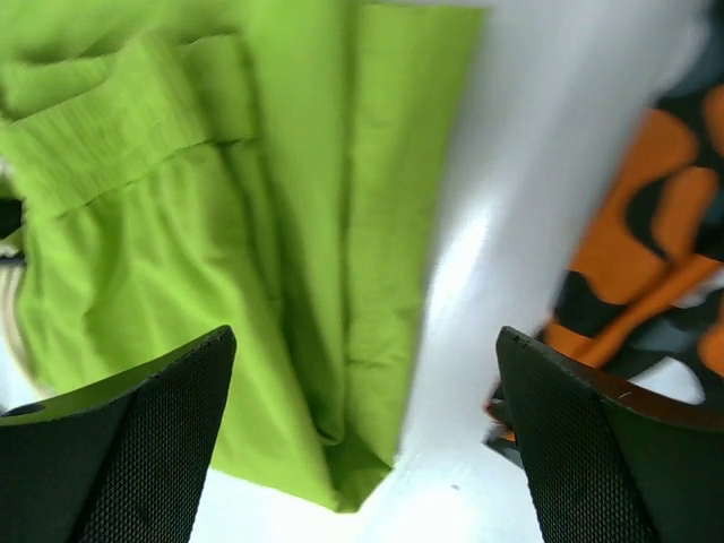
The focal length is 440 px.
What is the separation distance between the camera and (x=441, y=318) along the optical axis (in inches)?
9.54

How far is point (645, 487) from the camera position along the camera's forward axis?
2.64 inches

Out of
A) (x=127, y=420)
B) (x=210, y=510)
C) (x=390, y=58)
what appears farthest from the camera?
(x=210, y=510)

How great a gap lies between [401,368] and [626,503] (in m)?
0.157

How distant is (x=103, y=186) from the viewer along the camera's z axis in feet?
0.744

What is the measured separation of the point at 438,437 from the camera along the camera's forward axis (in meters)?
0.268

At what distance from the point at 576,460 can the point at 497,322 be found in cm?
14.6

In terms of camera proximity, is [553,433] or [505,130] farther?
[505,130]

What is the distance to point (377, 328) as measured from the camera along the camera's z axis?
0.221 m

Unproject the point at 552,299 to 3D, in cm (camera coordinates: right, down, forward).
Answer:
(9.1, 1.0, 21.2)

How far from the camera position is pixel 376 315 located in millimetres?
218

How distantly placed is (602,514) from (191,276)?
0.194m

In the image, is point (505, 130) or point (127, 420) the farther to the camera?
point (505, 130)

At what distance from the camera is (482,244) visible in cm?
22.1

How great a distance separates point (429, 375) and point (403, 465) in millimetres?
71

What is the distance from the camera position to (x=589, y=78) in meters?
0.182

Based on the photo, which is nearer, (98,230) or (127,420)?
(127,420)

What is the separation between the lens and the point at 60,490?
0.065 meters

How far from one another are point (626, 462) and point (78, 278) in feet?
0.885

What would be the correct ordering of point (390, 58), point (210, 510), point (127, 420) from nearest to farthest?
point (127, 420) < point (390, 58) < point (210, 510)

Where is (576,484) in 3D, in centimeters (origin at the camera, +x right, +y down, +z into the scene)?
(4.3, 4.2, 8.9)

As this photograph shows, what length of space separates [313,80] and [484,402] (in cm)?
18.7

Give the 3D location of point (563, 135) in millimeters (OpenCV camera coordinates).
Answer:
(88, -64, 192)
